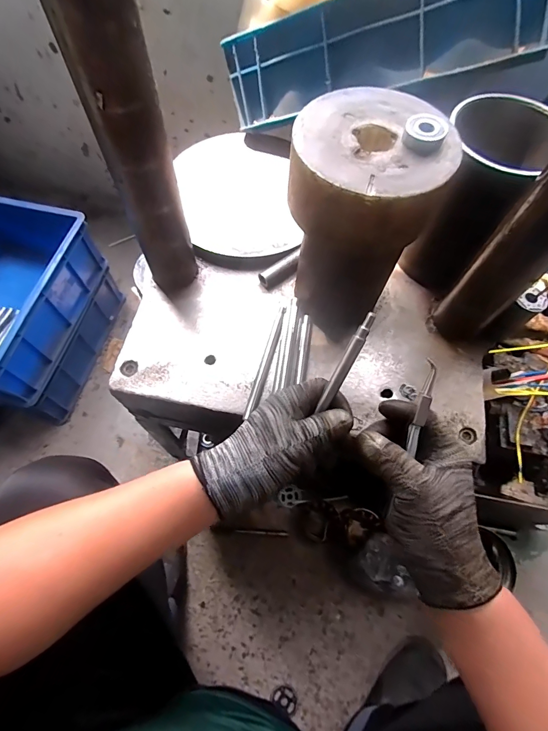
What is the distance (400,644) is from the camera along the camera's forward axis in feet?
2.336

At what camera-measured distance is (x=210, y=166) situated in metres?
0.605

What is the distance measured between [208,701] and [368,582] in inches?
17.45

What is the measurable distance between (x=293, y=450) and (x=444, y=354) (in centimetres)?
28.7

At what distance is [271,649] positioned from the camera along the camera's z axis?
701mm

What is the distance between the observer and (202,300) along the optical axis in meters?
0.510

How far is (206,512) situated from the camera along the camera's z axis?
30.6 centimetres

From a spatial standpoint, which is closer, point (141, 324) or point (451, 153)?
point (451, 153)

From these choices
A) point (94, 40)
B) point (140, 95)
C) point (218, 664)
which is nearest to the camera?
point (94, 40)

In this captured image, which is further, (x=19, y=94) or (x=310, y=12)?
(x=19, y=94)

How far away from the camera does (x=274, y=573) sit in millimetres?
750

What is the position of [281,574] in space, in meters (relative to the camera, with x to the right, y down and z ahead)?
(0.014, 0.426, 0.751)

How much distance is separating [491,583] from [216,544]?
620 millimetres

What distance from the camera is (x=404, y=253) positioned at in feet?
1.710

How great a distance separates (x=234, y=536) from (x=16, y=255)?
0.849 metres

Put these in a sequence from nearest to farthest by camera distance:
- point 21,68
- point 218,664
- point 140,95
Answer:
point 140,95 < point 218,664 < point 21,68

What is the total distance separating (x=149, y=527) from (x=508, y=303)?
0.441 metres

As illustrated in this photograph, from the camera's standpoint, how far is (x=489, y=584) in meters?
0.267

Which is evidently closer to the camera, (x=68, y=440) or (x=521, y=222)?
(x=521, y=222)

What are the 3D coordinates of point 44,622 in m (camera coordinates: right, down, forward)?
(-0.178, 0.199, 0.281)

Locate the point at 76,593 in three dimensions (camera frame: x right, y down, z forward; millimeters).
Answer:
(-155, 178, 286)

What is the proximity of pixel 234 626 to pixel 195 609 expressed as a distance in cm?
8.1

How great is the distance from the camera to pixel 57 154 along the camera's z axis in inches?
40.42
